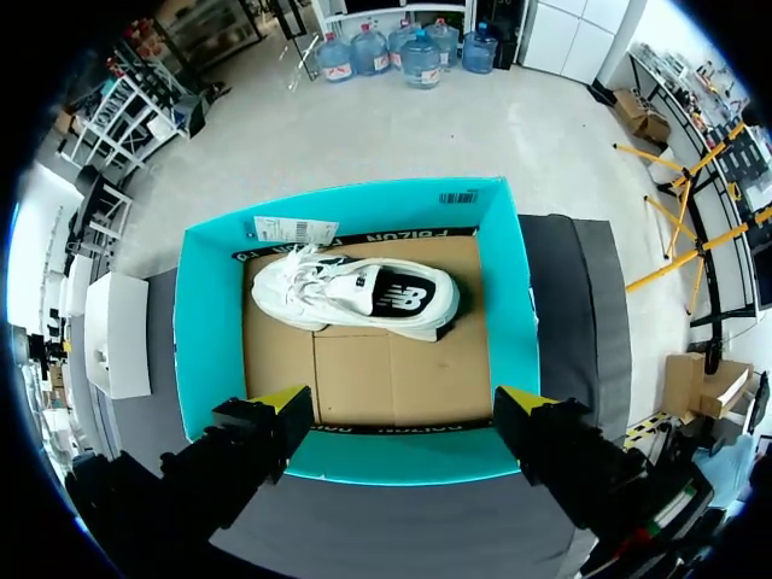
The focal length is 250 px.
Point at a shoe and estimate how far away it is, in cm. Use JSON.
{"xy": [311, 290], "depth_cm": 27.3}
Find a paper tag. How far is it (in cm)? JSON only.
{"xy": [282, 229], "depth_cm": 29.4}
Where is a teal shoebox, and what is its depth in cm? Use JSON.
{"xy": [419, 208], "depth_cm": 27.4}
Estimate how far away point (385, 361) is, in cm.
34.6
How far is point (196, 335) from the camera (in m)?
0.253
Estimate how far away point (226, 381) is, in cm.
30.1
